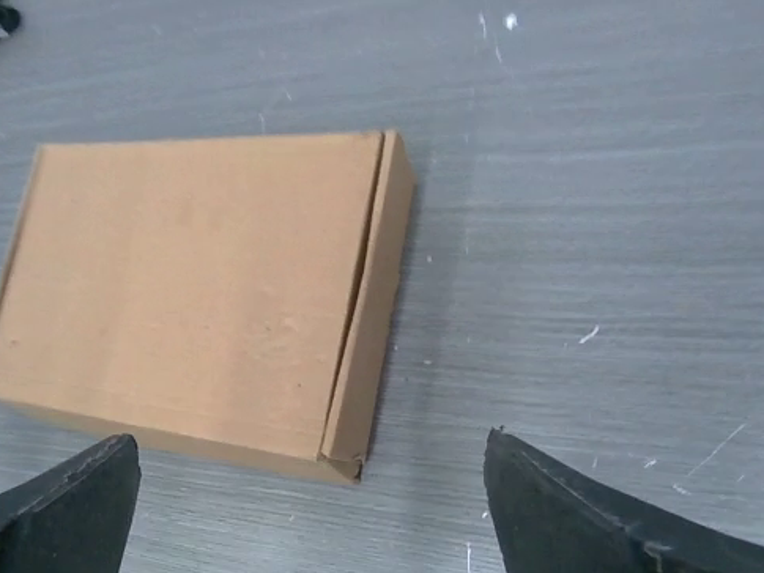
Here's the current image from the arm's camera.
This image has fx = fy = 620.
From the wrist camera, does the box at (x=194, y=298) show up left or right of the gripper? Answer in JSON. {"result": "left"}
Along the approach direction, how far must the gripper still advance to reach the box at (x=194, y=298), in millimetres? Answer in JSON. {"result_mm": 179}
